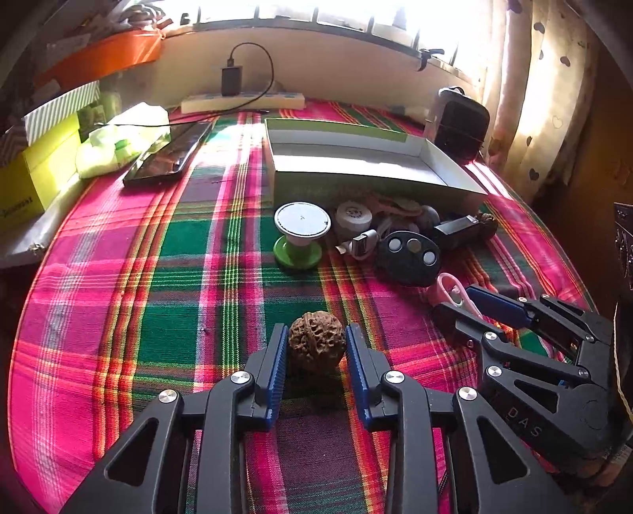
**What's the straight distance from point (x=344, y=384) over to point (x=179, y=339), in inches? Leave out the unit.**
3.6

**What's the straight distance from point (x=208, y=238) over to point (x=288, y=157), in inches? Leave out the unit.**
5.6

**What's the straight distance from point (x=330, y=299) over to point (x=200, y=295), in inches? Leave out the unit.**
3.1

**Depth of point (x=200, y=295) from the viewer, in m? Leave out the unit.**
0.135

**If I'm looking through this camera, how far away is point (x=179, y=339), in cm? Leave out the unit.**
11.5

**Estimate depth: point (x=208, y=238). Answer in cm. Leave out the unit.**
16.4

